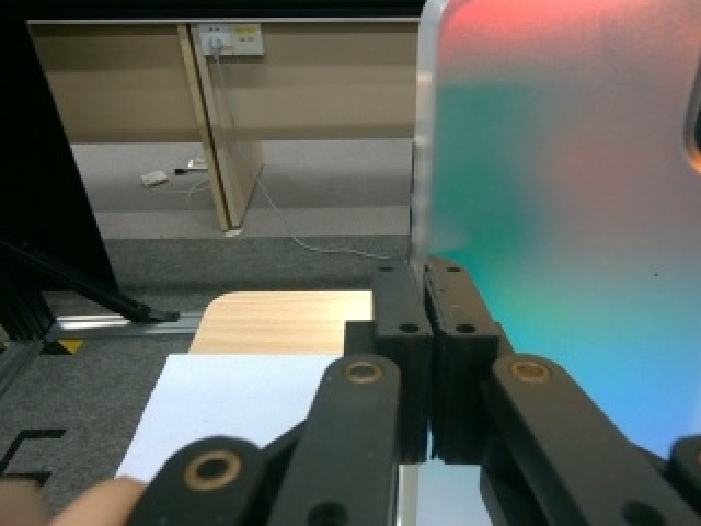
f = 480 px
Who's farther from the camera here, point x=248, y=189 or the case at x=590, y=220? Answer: point x=248, y=189
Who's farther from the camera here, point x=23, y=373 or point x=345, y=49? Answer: point x=345, y=49
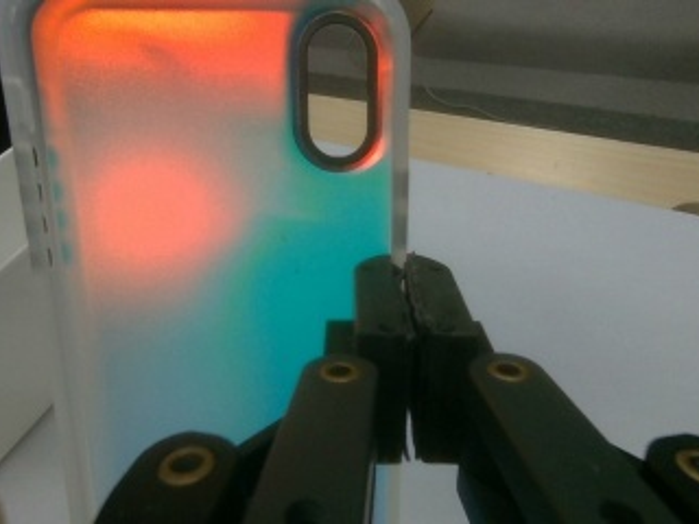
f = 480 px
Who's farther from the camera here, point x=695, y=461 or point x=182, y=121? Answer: point x=182, y=121
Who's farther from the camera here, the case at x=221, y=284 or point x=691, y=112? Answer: point x=691, y=112
